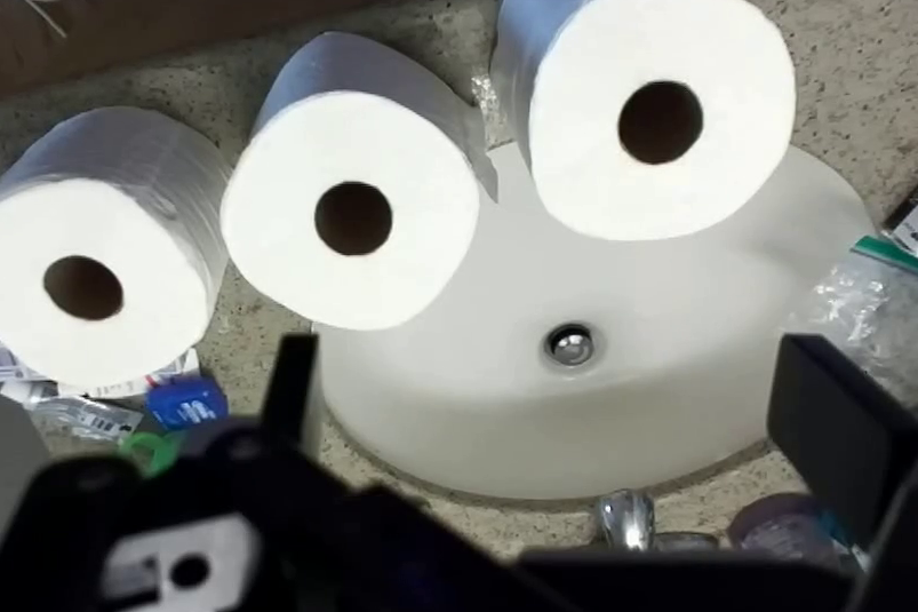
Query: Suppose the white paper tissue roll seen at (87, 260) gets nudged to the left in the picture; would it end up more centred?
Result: no
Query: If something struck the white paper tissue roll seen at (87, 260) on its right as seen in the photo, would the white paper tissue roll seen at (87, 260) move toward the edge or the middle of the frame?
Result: the edge
